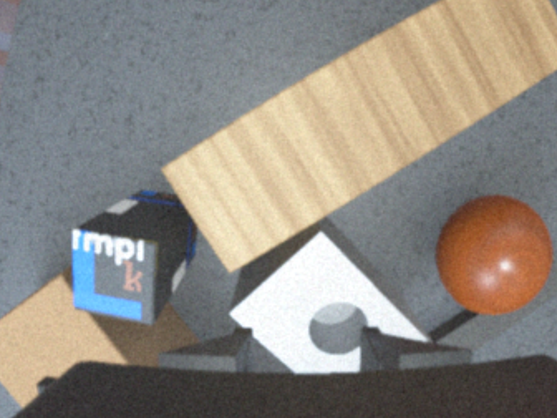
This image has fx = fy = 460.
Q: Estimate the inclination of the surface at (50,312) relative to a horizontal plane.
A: 0°
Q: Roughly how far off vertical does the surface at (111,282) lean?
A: 90°
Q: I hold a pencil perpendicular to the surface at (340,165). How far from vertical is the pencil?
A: 0°
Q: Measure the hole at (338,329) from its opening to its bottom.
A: 34 mm
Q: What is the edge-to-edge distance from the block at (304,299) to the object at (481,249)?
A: 22 mm
